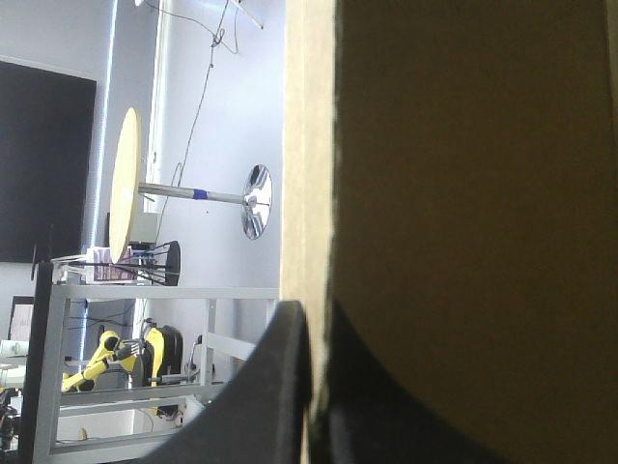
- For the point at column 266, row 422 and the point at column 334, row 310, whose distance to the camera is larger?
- The point at column 334, row 310, by depth.
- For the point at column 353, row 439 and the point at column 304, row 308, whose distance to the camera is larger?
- The point at column 304, row 308, by depth.
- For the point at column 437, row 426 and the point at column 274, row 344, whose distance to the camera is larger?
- The point at column 274, row 344, by depth.
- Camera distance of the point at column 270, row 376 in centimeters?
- Looks like 8.2 centimetres.
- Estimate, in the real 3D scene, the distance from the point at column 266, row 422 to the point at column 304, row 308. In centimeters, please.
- approx 4.4 centimetres
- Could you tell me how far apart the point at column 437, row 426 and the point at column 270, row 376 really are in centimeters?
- About 2.9 centimetres, straight-line.
